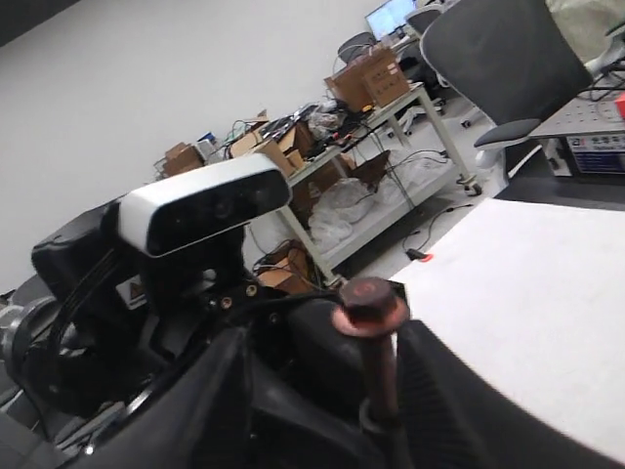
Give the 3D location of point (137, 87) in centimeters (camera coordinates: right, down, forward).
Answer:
(-126.6, -89.3, 342.0)

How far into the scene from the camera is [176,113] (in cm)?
350.0

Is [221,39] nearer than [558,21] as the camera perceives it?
No

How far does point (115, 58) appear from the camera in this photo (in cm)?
336.6

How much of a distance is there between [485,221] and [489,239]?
2.58 inches

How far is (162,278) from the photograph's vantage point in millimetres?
231

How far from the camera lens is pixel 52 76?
129.21 inches

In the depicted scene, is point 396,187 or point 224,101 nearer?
point 396,187

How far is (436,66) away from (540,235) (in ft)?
3.107

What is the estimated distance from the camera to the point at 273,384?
172 millimetres

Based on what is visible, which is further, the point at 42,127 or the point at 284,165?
the point at 42,127

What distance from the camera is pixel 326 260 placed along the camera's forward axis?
7.866 ft

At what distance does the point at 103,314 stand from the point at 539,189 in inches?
29.12

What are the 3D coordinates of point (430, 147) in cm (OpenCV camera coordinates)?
(74.4, -43.7, 314.9)

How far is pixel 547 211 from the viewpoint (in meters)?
0.708

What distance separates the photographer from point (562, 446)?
0.068 m

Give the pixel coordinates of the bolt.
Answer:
(371,312)

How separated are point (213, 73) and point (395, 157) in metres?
1.513
